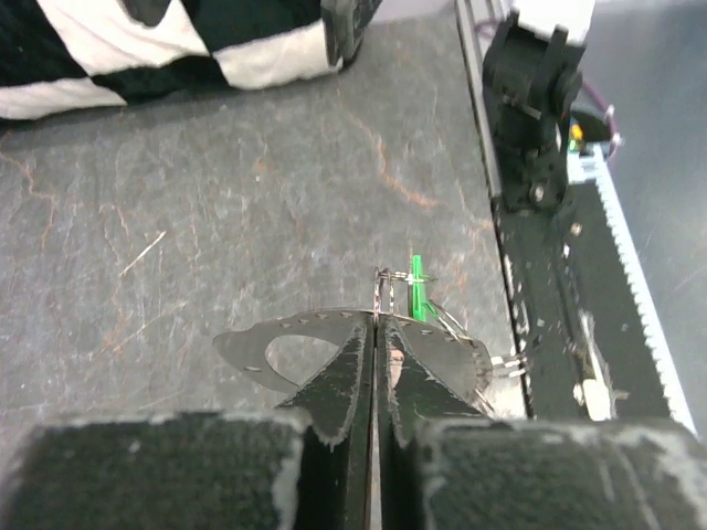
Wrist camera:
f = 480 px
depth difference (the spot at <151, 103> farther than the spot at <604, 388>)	282 millimeters
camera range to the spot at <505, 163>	518 millimeters
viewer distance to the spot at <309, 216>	539 millimeters
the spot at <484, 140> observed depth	556 millimeters
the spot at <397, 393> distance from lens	88 millimeters
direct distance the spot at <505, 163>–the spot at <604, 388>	254 millimeters
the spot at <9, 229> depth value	599 millimeters
